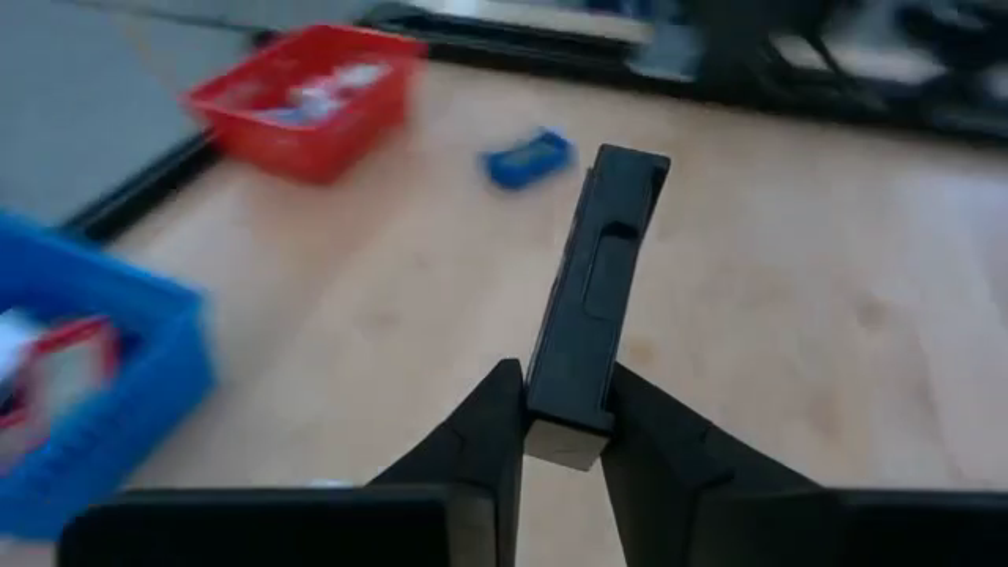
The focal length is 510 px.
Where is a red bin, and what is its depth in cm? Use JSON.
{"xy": [306, 151], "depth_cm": 34.5}
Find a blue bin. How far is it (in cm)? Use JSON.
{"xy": [65, 281], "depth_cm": 26.2}
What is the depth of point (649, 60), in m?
0.45
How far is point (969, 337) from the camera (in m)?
0.27
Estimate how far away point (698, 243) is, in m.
0.32
